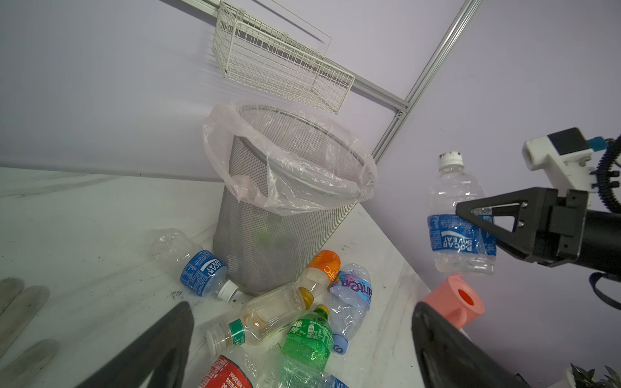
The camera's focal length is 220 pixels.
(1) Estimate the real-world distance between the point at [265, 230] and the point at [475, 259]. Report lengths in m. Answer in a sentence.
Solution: The distance is about 0.284m.
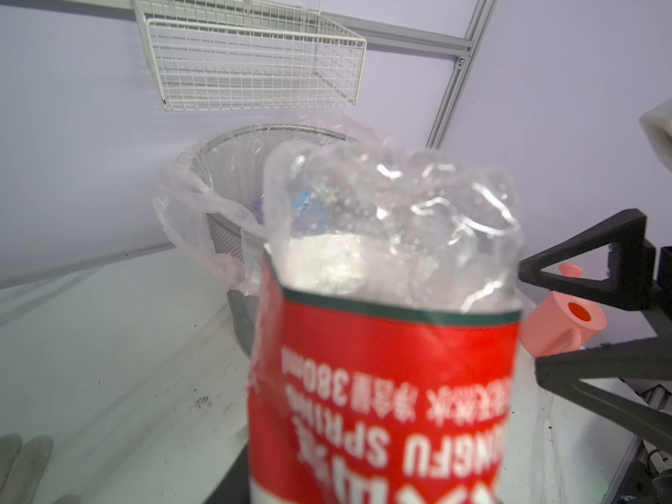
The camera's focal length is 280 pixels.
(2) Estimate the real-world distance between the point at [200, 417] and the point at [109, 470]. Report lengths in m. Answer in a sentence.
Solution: The distance is about 0.099m.
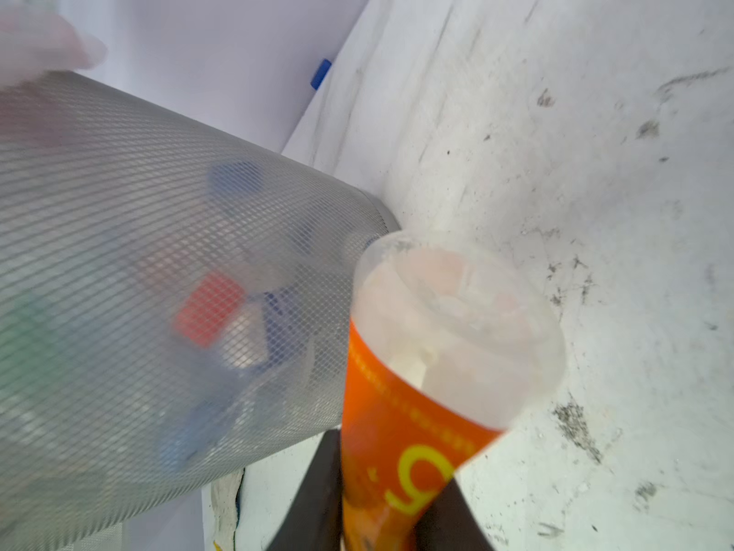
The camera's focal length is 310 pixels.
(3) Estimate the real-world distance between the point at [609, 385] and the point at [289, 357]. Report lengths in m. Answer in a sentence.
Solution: The distance is about 0.163m.
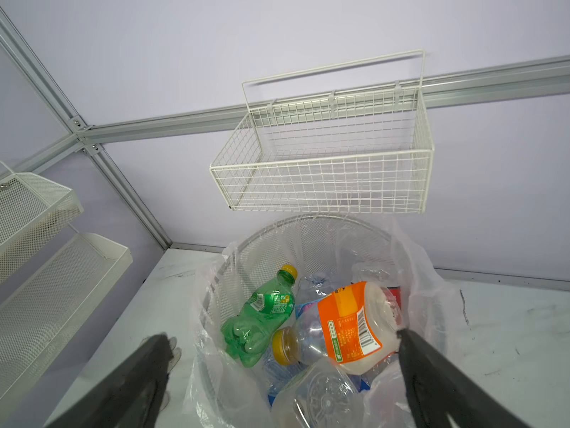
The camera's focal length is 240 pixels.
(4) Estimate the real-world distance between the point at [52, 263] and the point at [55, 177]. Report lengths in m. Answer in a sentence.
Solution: The distance is about 0.188m.
